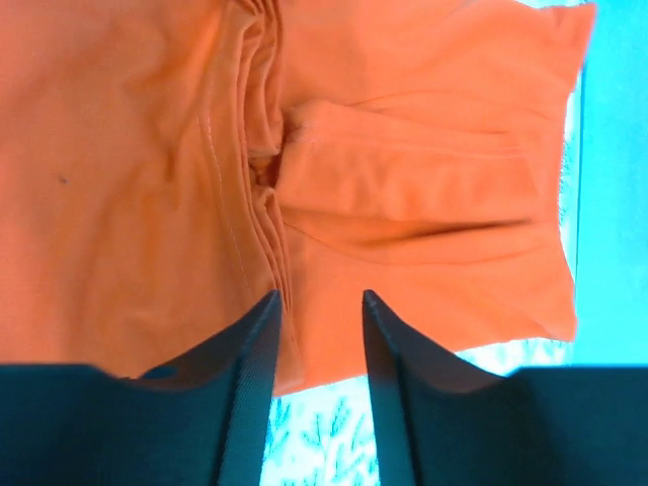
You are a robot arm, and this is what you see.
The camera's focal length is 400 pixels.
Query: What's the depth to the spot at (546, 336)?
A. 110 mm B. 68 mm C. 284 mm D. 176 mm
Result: C
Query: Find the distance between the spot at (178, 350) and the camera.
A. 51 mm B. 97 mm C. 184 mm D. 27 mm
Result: C
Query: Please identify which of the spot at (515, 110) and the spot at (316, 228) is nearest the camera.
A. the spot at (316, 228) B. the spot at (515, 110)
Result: A
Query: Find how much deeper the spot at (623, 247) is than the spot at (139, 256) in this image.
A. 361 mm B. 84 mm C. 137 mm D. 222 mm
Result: C
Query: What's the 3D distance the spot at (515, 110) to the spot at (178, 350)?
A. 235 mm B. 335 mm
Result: A
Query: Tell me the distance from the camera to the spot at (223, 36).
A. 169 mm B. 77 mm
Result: A
